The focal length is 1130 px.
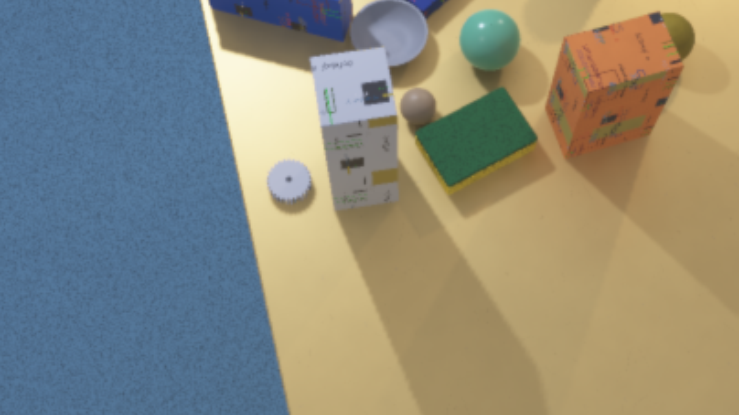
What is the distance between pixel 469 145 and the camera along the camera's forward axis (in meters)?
1.19

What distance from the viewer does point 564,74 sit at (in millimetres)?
1115

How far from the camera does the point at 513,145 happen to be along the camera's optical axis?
1184mm

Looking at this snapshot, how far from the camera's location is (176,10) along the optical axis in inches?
90.96

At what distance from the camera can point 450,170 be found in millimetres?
1176

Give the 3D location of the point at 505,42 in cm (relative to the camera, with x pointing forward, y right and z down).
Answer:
(119.4, 14.4, -17.5)

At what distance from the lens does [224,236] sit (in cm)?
213.8

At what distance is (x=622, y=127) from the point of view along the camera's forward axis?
116.9cm

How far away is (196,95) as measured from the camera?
2.24 m

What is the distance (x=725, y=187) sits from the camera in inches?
46.97
